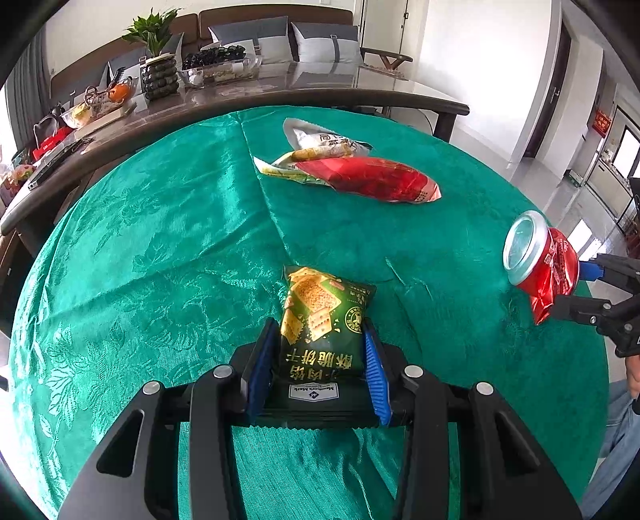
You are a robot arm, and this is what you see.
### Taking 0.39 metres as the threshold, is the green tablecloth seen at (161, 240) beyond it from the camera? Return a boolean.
false

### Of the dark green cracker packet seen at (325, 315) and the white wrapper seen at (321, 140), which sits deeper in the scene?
the white wrapper

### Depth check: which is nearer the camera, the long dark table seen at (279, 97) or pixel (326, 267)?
pixel (326, 267)

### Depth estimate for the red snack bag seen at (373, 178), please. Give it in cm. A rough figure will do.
about 17 centimetres

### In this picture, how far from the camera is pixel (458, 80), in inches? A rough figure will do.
about 64 inches

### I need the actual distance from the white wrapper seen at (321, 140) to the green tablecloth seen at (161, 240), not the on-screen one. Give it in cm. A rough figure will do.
about 16 centimetres

